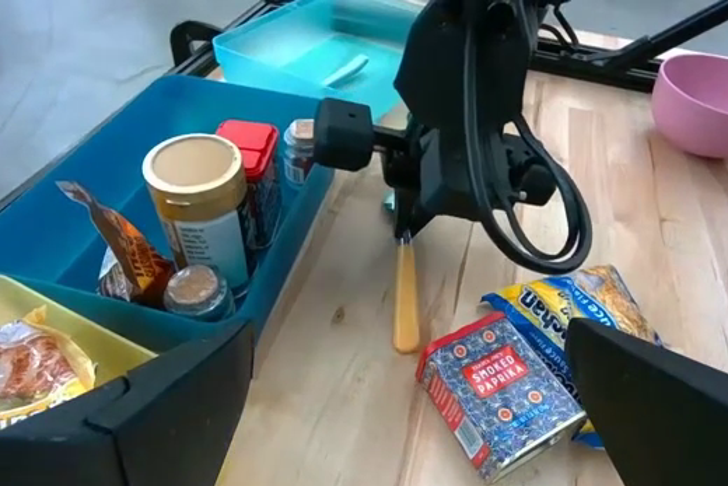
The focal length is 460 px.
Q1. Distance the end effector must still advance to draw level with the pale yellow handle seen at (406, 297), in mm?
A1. 226 millimetres

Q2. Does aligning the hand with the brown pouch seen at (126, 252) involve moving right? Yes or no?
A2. no

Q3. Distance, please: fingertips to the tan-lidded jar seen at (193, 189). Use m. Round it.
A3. 0.20 metres

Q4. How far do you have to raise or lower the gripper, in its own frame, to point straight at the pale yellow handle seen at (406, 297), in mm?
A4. down by 96 millimetres

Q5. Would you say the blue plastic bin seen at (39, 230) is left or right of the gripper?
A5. left

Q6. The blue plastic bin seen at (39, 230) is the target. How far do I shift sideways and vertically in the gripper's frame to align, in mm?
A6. left by 255 millimetres; down by 38 millimetres

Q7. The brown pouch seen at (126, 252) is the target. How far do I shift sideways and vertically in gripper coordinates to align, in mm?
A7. left by 152 millimetres; down by 30 millimetres

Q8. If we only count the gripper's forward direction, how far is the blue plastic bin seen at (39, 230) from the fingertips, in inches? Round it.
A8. 9 inches

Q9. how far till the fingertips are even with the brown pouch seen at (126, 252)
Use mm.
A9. 146 millimetres

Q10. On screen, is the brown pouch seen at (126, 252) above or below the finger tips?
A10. above

